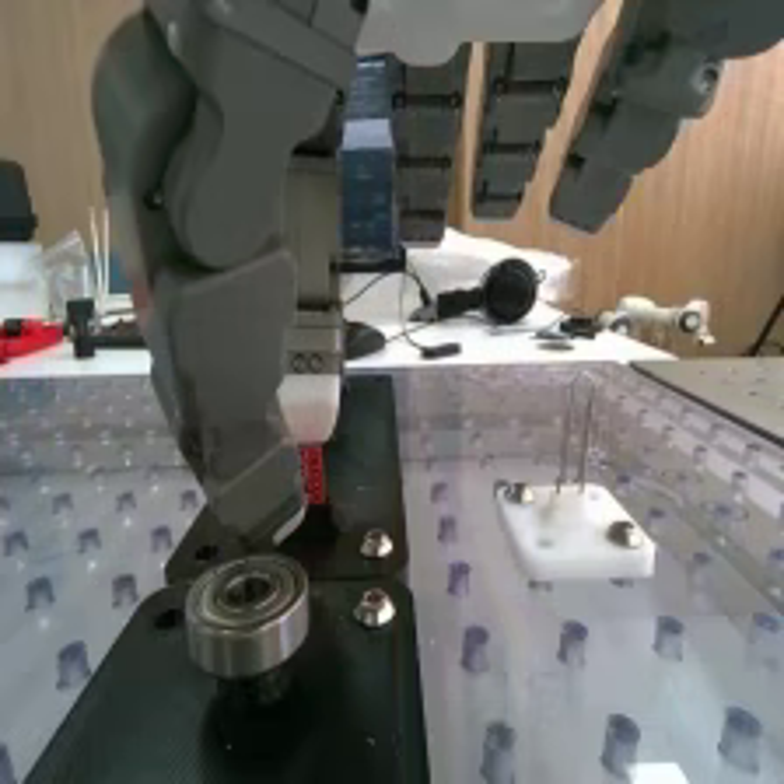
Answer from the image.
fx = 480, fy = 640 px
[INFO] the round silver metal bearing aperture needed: 2 cm
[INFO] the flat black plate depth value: 9 cm
